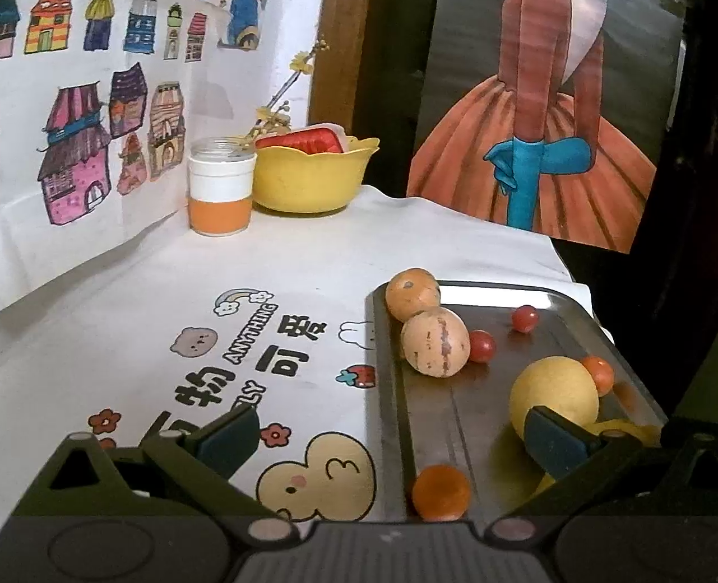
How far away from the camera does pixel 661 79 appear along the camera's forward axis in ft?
2.29

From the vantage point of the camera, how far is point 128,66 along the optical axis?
29.3cm

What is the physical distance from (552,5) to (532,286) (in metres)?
0.73

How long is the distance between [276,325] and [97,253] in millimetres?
182

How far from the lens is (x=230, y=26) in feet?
1.50

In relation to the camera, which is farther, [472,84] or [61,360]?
[472,84]

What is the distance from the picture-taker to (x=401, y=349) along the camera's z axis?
1.033 feet

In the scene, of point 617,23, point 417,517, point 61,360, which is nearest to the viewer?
point 417,517

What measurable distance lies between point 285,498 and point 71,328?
0.23m

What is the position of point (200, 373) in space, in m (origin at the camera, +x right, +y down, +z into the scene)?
(-0.109, 0.055, 0.268)

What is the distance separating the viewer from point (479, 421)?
25.1 centimetres

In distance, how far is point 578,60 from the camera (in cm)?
72.8

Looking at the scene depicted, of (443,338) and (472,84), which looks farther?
(472,84)

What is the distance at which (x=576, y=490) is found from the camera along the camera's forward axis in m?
0.06

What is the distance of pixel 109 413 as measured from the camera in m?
0.22

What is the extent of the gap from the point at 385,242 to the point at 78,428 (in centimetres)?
40.3

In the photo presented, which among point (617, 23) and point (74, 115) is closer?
point (74, 115)

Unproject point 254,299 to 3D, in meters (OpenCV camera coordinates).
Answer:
(-0.094, 0.007, 0.364)

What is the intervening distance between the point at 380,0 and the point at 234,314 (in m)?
0.67

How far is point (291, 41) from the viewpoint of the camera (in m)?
0.62

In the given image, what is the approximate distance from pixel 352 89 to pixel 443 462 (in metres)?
0.62

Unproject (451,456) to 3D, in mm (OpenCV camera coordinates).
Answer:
(53, 96, 225)

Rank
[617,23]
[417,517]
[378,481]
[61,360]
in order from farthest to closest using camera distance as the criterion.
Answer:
[617,23], [61,360], [378,481], [417,517]
